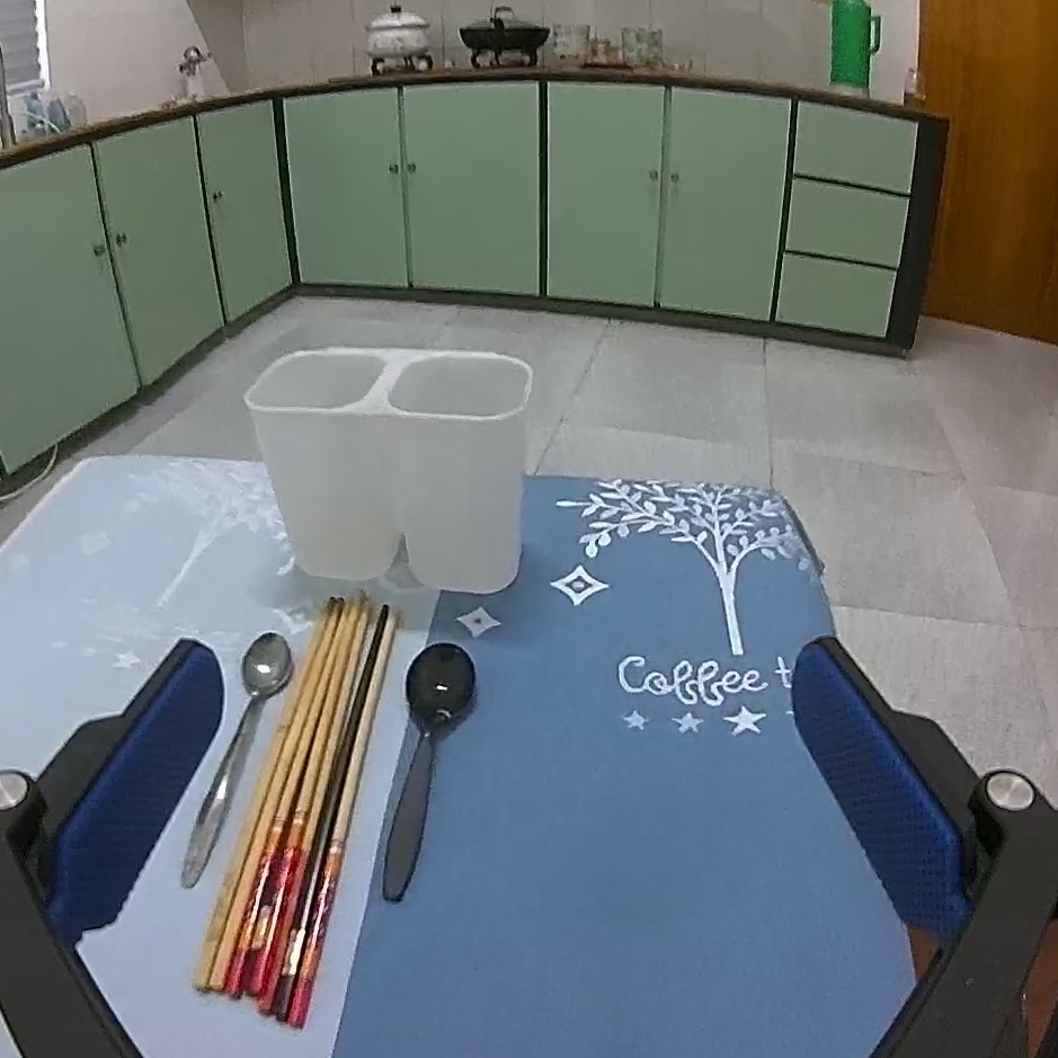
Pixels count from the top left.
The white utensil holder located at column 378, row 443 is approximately 14.1 centimeters in width.
